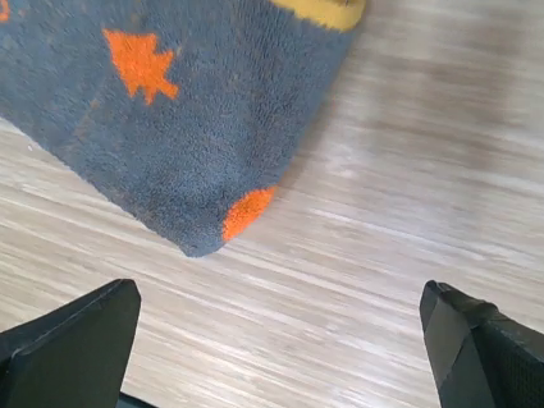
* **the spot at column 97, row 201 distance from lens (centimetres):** 27
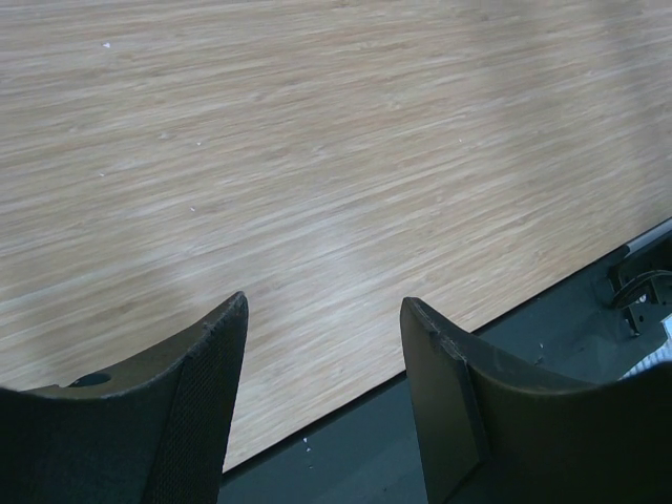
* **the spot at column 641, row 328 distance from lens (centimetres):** 39
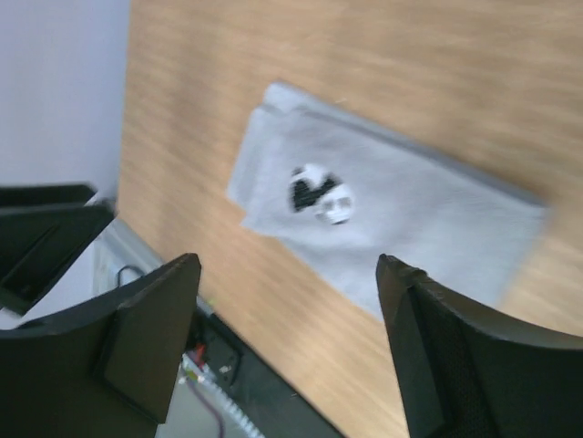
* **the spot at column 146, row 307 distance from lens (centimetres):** 9
